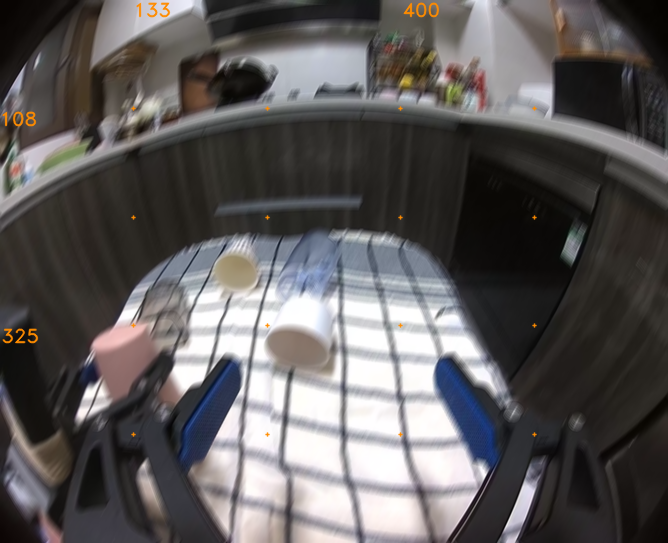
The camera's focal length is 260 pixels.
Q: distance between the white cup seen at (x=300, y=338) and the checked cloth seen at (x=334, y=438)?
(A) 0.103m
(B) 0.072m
(A)
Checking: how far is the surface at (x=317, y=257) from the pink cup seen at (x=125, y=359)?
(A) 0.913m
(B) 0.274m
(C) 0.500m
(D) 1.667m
(B)
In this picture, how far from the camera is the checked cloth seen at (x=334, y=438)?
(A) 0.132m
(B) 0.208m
(B)
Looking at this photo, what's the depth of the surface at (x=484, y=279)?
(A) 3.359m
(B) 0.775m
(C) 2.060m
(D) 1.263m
(B)
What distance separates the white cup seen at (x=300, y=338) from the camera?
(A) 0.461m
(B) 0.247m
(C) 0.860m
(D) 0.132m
(B)
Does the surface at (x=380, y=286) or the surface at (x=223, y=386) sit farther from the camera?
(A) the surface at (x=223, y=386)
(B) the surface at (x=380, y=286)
(B)
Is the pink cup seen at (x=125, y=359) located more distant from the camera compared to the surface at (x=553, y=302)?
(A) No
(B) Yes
(A)
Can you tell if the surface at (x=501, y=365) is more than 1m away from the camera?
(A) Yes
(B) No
(B)
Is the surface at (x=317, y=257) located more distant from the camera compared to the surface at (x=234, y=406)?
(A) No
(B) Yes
(B)
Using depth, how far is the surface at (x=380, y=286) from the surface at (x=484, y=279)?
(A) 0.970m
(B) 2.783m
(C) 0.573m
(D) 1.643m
(C)
